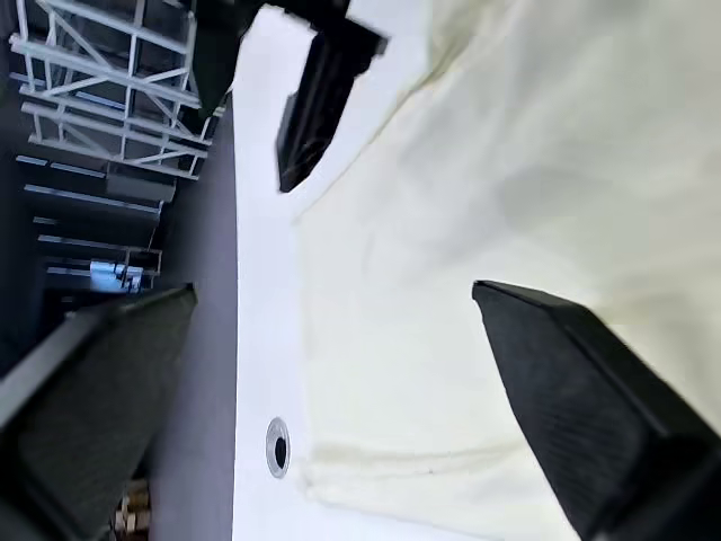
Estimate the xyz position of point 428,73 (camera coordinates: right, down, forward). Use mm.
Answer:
(60, -177, 289)

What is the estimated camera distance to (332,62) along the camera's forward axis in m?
0.19

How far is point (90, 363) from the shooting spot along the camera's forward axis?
0.06 metres

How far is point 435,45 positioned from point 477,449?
30.7 cm

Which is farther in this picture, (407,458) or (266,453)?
(266,453)

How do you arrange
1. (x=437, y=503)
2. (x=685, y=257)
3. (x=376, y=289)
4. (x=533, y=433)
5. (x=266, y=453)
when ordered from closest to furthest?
(x=533, y=433) → (x=685, y=257) → (x=437, y=503) → (x=376, y=289) → (x=266, y=453)

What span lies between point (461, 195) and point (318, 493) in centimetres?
30.4

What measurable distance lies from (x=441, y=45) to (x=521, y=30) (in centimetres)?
7.6

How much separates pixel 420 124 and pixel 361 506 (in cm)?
32.2

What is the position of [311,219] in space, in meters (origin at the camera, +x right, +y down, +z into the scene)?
(-0.061, -0.086, 0.453)

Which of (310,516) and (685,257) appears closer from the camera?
(685,257)

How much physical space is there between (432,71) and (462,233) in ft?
0.49

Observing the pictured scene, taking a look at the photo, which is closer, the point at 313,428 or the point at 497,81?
the point at 497,81

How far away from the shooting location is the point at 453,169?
253 mm

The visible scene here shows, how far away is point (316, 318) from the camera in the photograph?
40.5 centimetres

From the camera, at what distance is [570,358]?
0.198 ft

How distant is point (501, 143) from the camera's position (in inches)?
8.65

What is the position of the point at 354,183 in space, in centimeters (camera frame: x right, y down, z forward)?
(-0.3, -11.2, 37.7)

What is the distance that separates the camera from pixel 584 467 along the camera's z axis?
59mm

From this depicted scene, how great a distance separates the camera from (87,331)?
60 mm

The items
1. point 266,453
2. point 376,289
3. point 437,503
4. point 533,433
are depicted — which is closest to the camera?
point 533,433

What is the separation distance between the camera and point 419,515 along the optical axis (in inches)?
8.82

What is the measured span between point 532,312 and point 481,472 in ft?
0.53
